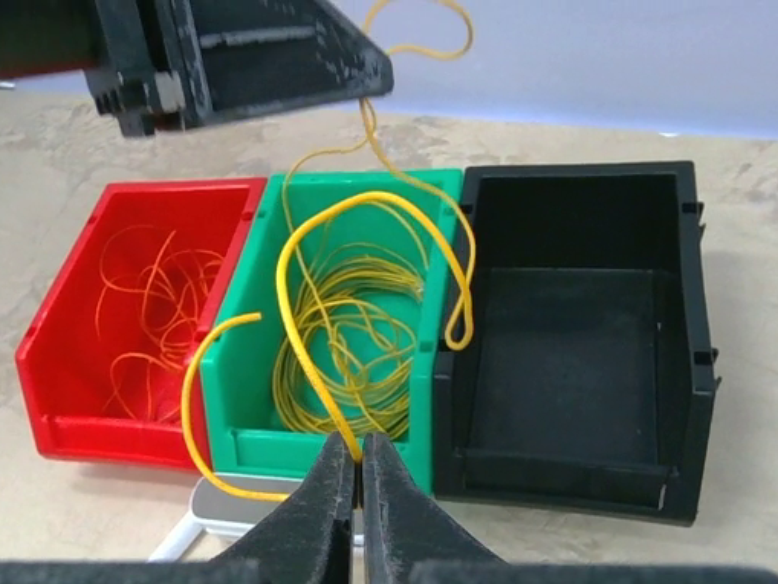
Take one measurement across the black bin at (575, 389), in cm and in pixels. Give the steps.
Actual size ≈ 18.2 cm
Edge pixels: (561, 506), (598, 165)
Size in the image = √((598 - 561)² + (506 - 165)²) = 343 px
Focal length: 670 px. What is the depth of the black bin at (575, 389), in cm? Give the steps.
Distance = focal length × actual size / size in the image = 670 × 18.2 / 343 = 35.6 cm
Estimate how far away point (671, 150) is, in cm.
45.9
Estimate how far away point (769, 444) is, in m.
0.338
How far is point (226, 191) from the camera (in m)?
0.419
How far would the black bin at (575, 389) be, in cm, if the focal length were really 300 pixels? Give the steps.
Distance = focal length × actual size / size in the image = 300 × 18.2 / 343 = 15.9 cm
